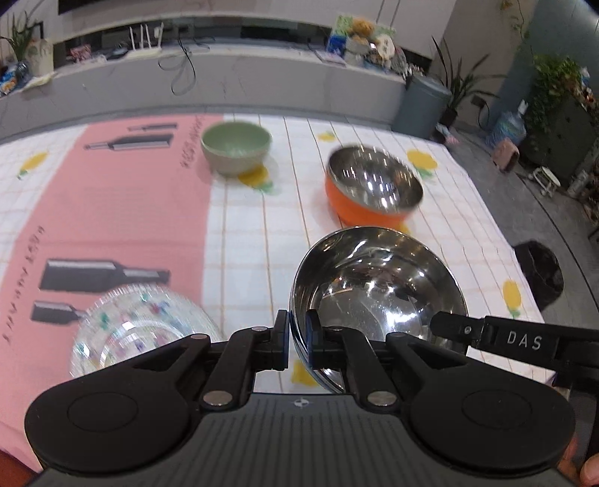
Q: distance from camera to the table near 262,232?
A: 12.5 inches
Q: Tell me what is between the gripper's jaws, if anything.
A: The rim of a shiny metal bowl
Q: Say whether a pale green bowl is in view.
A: Yes, it is.
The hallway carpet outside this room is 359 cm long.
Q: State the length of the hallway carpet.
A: 359 cm
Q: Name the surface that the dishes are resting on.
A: A table with a patterned cover
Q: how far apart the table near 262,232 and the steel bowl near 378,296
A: 6.5 inches
